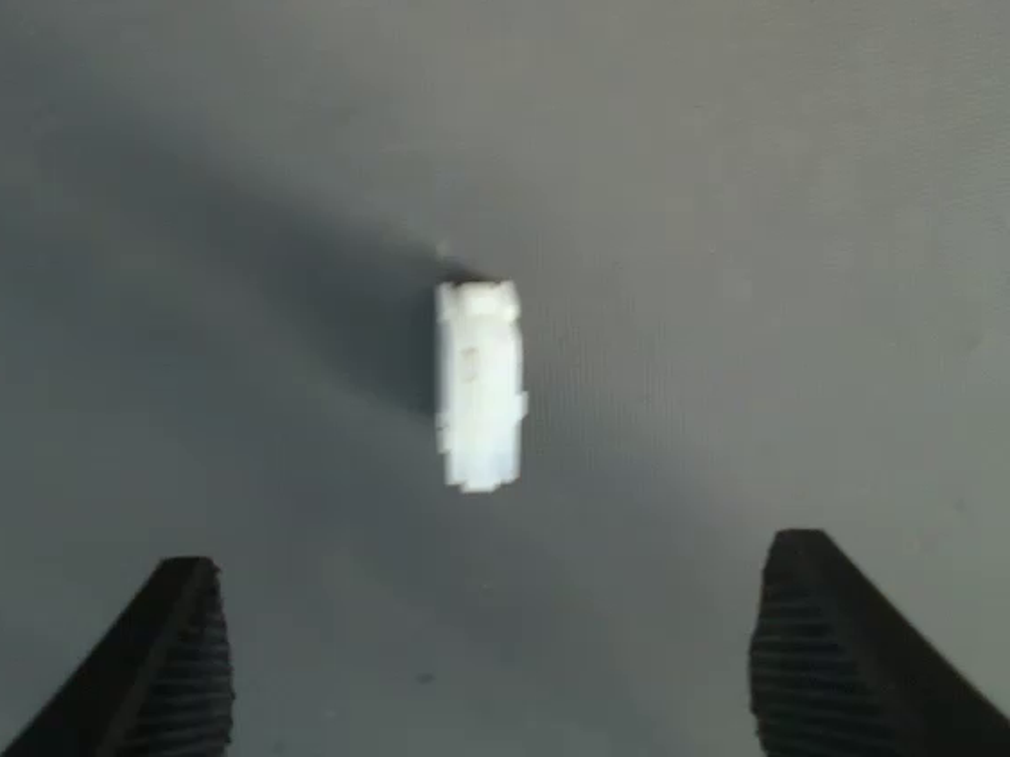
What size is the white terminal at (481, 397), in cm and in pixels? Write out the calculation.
Physical size ≈ 3.1 cm
Edges: (481, 282), (481, 490)
Size in pixels = 490 - 282 = 208 px
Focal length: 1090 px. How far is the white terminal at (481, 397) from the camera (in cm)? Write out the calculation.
Depth = focal length × physical size / size in pixels = 1090 × 3.1 / 208 = 16.2 cm
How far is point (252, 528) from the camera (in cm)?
18.8
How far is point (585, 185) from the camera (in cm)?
16.9
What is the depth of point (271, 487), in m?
0.18
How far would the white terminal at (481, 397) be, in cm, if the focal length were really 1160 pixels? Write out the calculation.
Depth = focal length × physical size / size in pixels = 1160 × 3.1 / 208 = 17.3 cm
